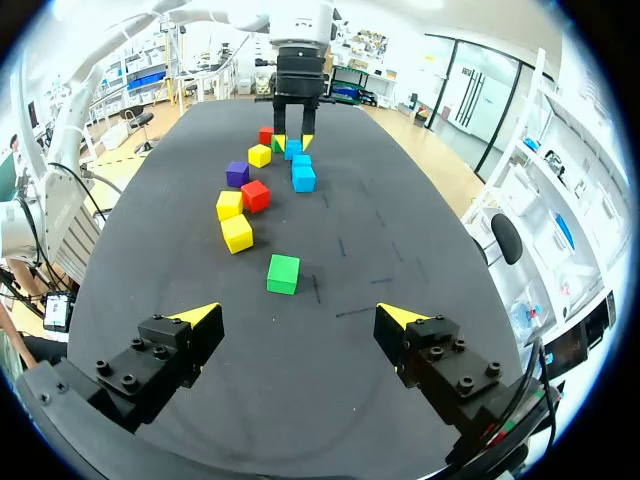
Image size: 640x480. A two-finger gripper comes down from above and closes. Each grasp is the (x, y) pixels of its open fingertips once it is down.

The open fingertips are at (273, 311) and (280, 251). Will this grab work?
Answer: Yes

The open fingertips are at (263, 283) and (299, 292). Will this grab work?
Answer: Yes

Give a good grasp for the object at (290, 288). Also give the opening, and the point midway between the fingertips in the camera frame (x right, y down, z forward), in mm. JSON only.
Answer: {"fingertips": [[260, 275], [306, 283]], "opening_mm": 51, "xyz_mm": [-26, 51, 228]}

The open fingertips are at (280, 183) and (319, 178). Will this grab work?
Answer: Yes

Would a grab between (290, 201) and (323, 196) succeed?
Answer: No

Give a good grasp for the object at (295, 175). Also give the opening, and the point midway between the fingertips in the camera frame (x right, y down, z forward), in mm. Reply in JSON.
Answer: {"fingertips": [[286, 184], [317, 183]], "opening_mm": 53, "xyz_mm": [-7, -82, 342]}

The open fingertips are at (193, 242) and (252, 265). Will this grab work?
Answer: No

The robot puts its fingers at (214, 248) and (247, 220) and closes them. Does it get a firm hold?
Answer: Yes

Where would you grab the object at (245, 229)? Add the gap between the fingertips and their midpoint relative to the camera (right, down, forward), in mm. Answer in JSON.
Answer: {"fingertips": [[218, 246], [257, 232]], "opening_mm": 53, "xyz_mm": [-86, 8, 253]}

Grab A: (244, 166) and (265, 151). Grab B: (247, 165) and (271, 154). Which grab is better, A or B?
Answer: A

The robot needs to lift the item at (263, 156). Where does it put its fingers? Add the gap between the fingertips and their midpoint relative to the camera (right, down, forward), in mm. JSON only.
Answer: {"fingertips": [[244, 156], [266, 169]], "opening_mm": 66, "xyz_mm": [-95, -132, 368]}

